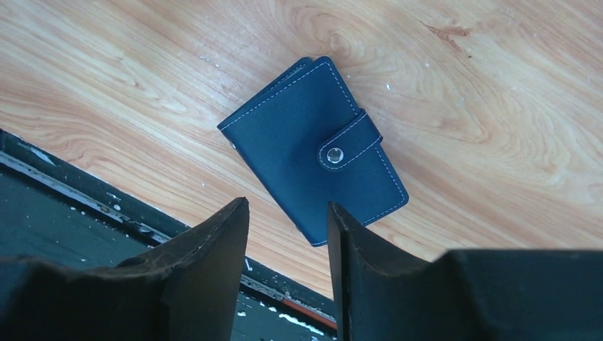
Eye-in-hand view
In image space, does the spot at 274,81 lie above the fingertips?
yes
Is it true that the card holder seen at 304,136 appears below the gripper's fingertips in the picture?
no
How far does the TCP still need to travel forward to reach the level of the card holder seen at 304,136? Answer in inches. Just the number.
2.0
